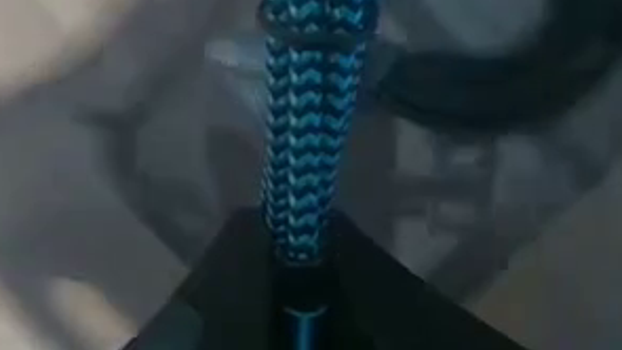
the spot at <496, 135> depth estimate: 8.2 in
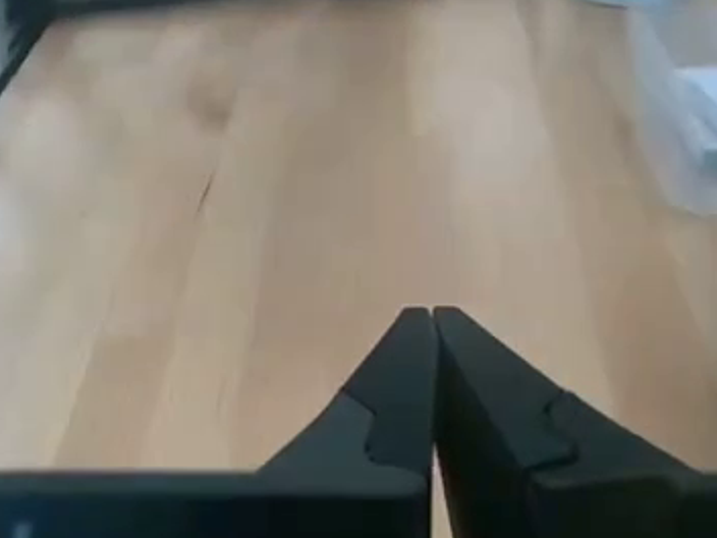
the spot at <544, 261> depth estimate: 15.1 in
